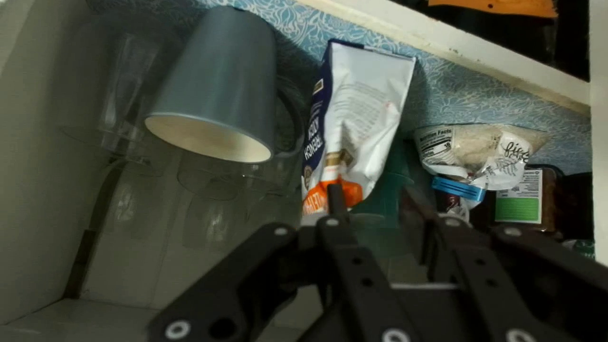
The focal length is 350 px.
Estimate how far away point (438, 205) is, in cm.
41.2
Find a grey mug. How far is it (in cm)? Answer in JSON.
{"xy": [218, 85], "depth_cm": 23.6}
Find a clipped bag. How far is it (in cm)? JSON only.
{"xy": [475, 147], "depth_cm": 35.8}
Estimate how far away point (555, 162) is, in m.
0.42
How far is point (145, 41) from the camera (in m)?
0.27
